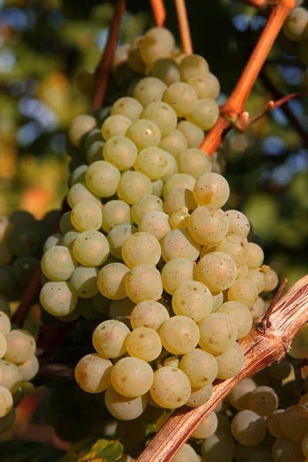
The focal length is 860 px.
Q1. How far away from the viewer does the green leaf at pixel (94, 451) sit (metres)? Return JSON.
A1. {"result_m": 0.343}

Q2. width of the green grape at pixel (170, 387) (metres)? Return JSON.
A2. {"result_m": 0.013}

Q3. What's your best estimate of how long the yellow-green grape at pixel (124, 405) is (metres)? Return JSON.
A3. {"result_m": 0.014}

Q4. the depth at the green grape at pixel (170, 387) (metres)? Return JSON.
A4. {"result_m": 0.288}

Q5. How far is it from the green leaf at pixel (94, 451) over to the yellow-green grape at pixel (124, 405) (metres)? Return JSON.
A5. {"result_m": 0.058}

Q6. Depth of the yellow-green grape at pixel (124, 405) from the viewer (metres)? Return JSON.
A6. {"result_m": 0.294}

